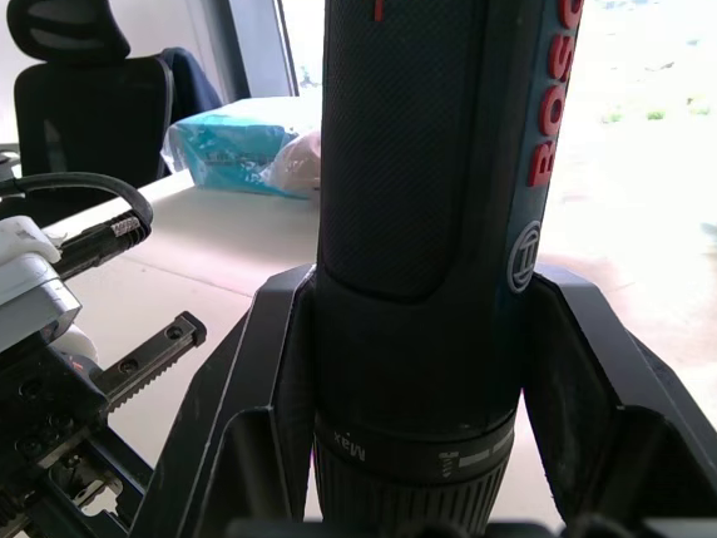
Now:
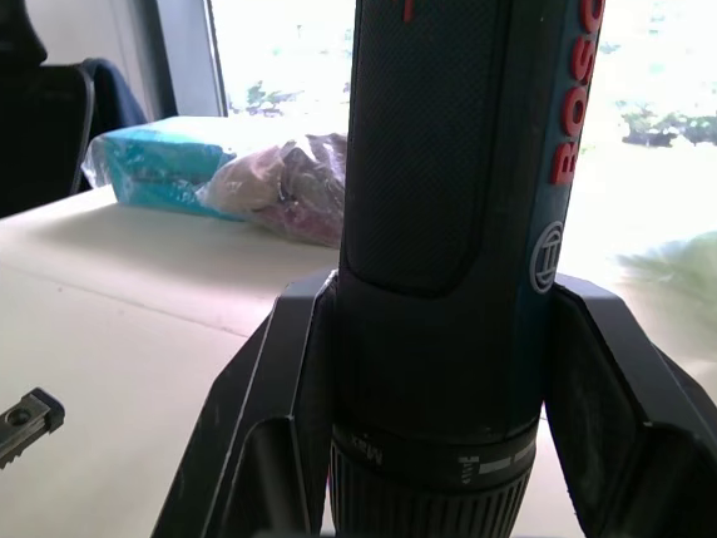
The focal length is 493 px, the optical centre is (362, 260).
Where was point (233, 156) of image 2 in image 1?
[295, 135]
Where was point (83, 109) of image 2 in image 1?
[163, 98]
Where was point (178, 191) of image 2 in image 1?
[247, 172]
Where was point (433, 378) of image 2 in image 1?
moved
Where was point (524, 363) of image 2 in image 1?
on the gripper
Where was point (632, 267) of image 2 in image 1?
out of view
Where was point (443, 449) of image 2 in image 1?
moved
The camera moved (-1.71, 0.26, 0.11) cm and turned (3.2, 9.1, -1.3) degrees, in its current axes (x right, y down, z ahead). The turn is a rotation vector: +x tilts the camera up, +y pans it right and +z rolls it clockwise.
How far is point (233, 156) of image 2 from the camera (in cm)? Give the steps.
Same point in image 1: (295, 135)
Lens distortion: small
Without the rotation = (295, 135) rotated by (-3.2, -9.1, 1.3) degrees = (217, 158)
Shift in x = 217 - 233 = -16 px
Pixels from centre = 217 - 362 = -145 px
Depth = (focal length * move right - pixels from centre * move ahead) / shift = (493 * (-1.71) - (-145) * 0.11) / (-16) = (-843.03 - (-15.95)) / (-16) = -827.08 / (-16) = 51.7 cm
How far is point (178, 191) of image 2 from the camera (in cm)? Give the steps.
Same point in image 1: (247, 172)
Lens distortion: small
Without the rotation = (247, 172) rotated by (-3.2, -9.1, 1.3) degrees = (164, 193)
Shift in x = 164 - 178 = -14 px
Pixels from centre = 164 - 362 = -198 px
Depth = (focal length * move right - pixels from centre * move ahead) / shift = (493 * (-1.71) - (-198) * 0.11) / (-14) = (-843.03 - (-21.78)) / (-14) = -821.25 / (-14) = 58.7 cm
